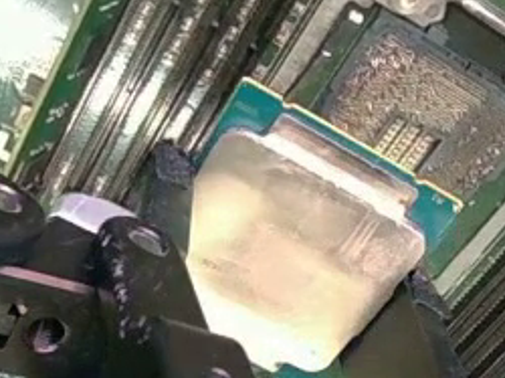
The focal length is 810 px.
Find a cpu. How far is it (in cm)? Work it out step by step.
Location: (297, 221)
Edges: (192, 184), (387, 299)
Span in pixels = √((387 - 192)² + (299 - 184)²) = 226 px
True span ≈ 4.2 cm
Depth = focal length × true span / span in pixels = 810 × 4.2 / 226 = 15.1 cm
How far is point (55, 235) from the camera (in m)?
0.114
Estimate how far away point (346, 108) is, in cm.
19.8
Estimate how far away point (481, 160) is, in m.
0.205
